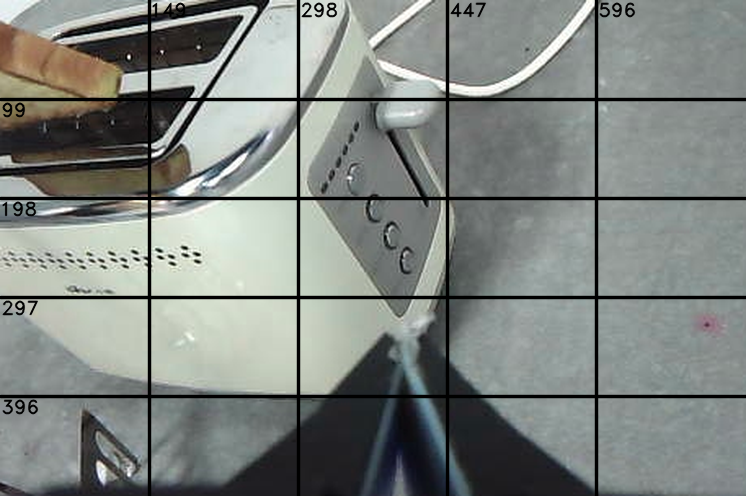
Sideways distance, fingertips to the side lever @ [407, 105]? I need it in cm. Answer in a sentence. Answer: The left-right offset of the side lever @ [407, 105] with respect to the end effector is 0.4 cm left.
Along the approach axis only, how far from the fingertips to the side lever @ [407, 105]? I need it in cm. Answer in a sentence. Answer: Projected onto the approach axis, the distance from the fingertips to the side lever @ [407, 105] comes to 21.9 cm.
